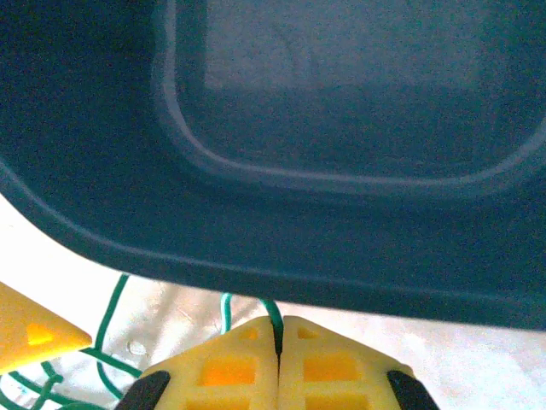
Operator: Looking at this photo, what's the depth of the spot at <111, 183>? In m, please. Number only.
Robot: 0.089
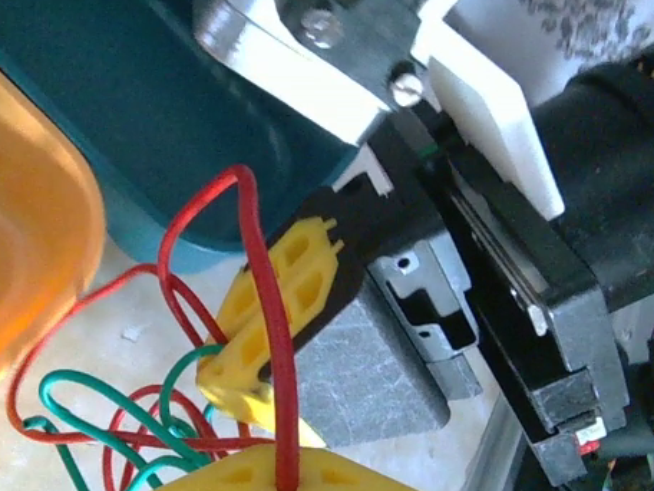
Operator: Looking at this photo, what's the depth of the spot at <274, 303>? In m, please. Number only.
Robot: 0.084
